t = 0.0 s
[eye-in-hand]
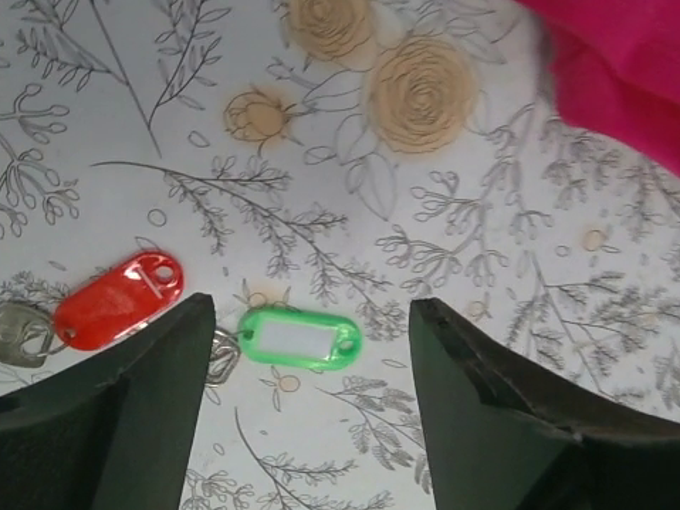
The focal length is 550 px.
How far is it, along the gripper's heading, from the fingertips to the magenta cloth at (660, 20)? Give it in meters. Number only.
0.071
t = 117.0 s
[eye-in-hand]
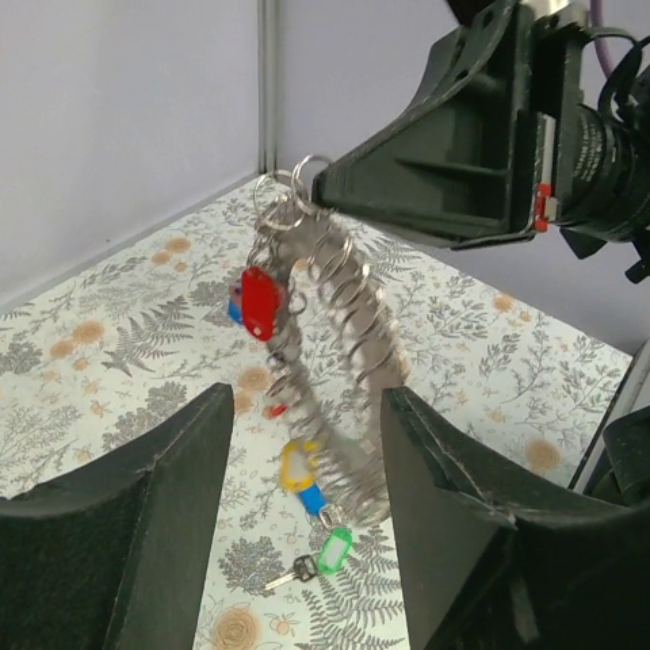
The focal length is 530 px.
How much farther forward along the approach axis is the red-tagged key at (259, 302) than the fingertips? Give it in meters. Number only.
0.067
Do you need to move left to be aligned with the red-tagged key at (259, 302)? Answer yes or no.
Yes
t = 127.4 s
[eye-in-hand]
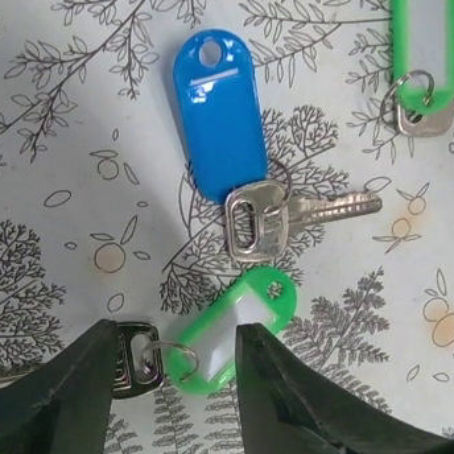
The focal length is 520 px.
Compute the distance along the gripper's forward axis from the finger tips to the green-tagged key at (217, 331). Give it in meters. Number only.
0.006
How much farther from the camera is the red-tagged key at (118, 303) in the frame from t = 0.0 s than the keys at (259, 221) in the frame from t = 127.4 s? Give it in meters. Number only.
0.038
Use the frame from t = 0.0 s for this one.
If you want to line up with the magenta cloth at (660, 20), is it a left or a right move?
right
